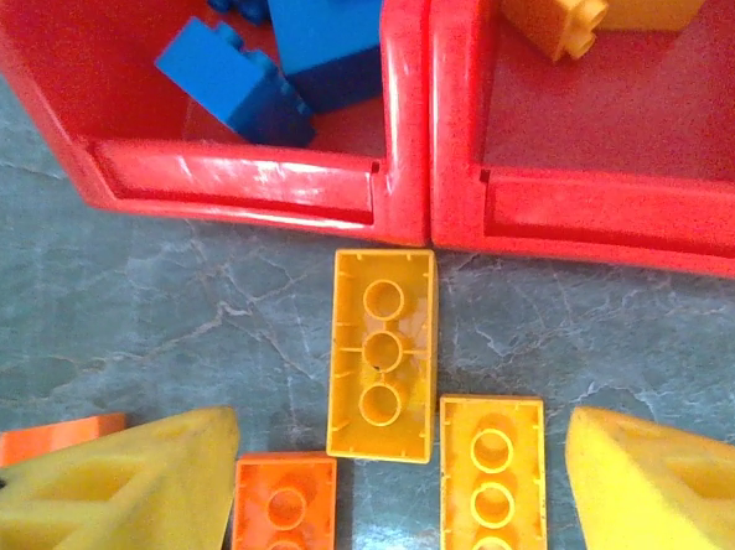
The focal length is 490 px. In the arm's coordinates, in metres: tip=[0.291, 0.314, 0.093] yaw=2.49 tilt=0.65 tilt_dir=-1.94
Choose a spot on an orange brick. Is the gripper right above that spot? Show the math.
Orange brick: pixel (286, 501)
Going straight down, the gripper lands at: (442, 392)
Error right in the picture ≈ -0.052 m
Error up in the picture ≈ -0.036 m
Picture right, in the arm's axes = (cos(yaw), sin(yaw)) = (cos(2.49), sin(2.49)) = (-0.795, 0.606)
Picture up, in the arm's axes = (-sin(yaw), cos(yaw)) = (-0.606, -0.795)
Move = error right × picture right + error up × picture up = -0.052 × (-0.795, 0.606) + (-0.036) × (-0.606, -0.795) = (0.063, -0.003) m
Target = tip + move = (0.291, 0.314) + (0.063, -0.003) = (0.354, 0.311) m
Length of the move = √(0.063² + (-0.003)²) = 0.063 m
Lined up (within 0.02 m)? 0.063 ≥ 0.02, so no
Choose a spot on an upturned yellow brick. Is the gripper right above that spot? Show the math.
Upturned yellow brick: pixel (381, 354)
Going straight down, the gripper lands at: (442, 392)
Error right in the picture ≈ -0.018 m
Error up in the picture ≈ 0.011 m
Picture right, in the arm's axes = (cos(yaw), sin(yaw)) = (cos(2.49), sin(2.49)) = (-0.795, 0.606)
Picture up, in the arm's axes = (-sin(yaw), cos(yaw)) = (-0.606, -0.795)
Move = error right × picture right + error up × picture up = -0.018 × (-0.795, 0.606) + 0.011 × (-0.606, -0.795) = (0.008, -0.020) m
Target = tip + move = (0.291, 0.314) + (0.008, -0.020) = (0.299, 0.294) m
Length of the move = √(0.008² + (-0.020)²) = 0.022 m
Lined up (within 0.02 m)? 0.022 ≥ 0.02, so no
